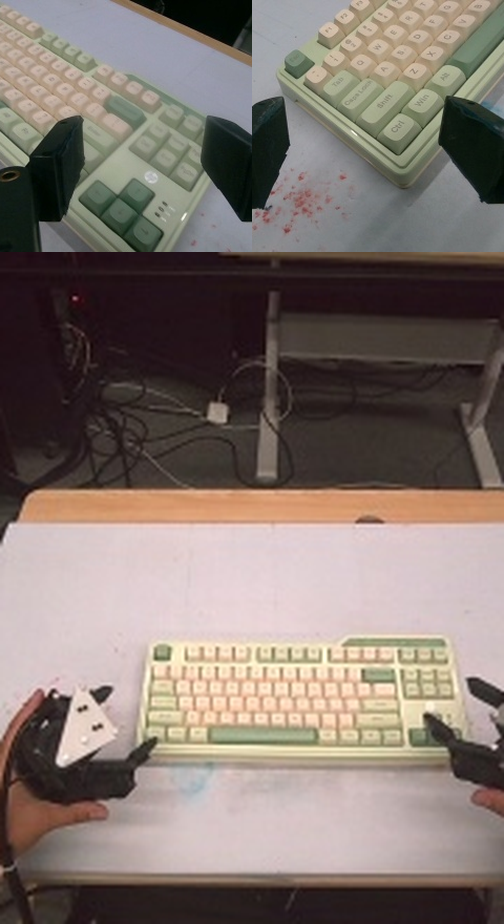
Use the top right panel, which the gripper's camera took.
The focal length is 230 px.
How far from the camera would you say point 363,25 is?
[a] 33 cm
[b] 18 cm
-> b
Estimate the camera's range to the keyboard at pixel 403,67.
[a] 11 cm
[b] 16 cm
-> b
Tell me which of point 381,227 and point 352,148 sits nearer to the lens.
[a] point 352,148
[b] point 381,227
-> b
Find the distance between point 432,238 and the camera.
[a] 13 cm
[b] 27 cm
[c] 39 cm
[d] 19 cm
-> a
does point 346,14 sit further than 50 cm away from the lens
[a] Yes
[b] No
-> b
Quick one: depth of point 273,224?
[a] 8 cm
[b] 15 cm
-> b
